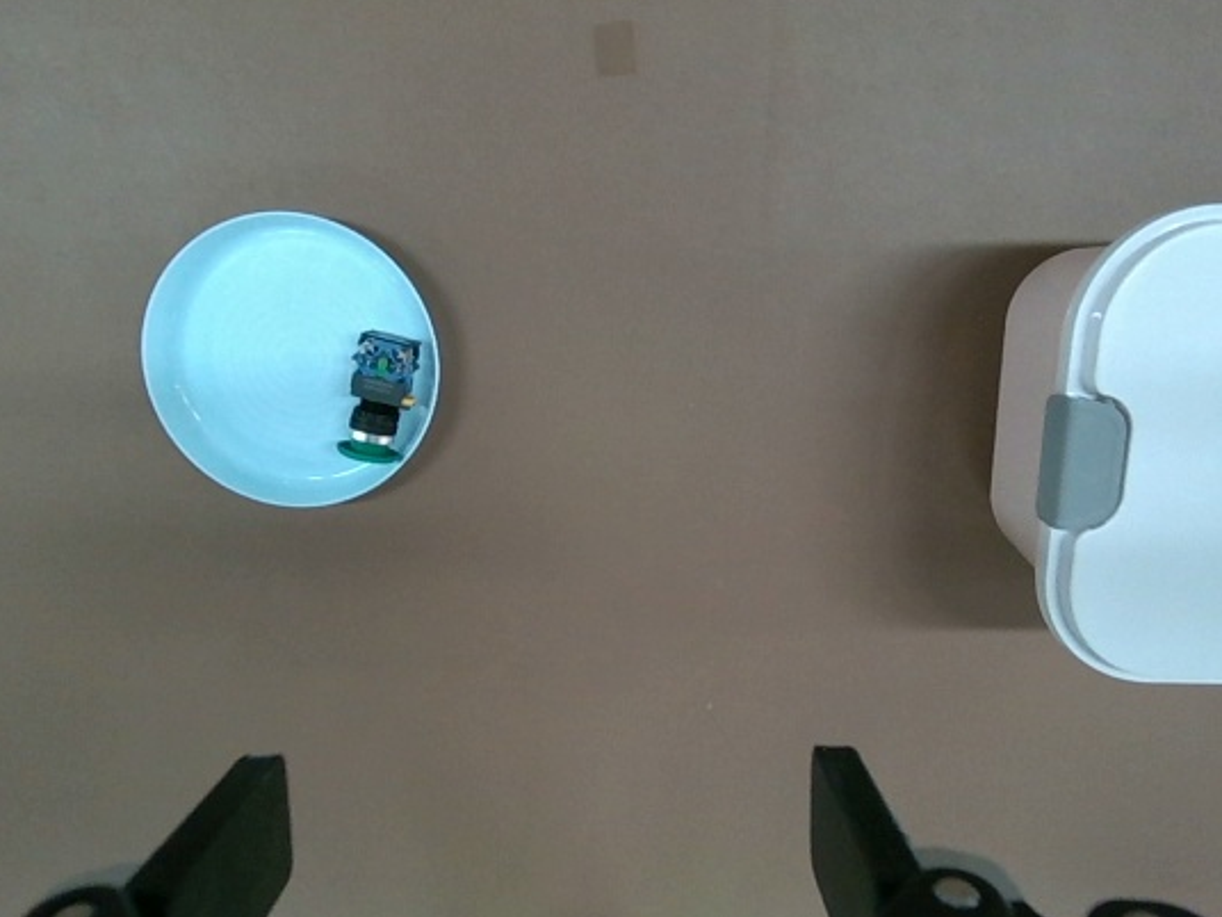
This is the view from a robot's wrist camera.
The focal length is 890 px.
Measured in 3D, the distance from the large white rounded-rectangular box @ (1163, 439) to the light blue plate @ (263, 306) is 50.5 centimeters.
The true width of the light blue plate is 18.6 centimeters.
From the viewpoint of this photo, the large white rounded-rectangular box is 40.7 centimeters away.
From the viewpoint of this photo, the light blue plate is 55.5 centimeters away.
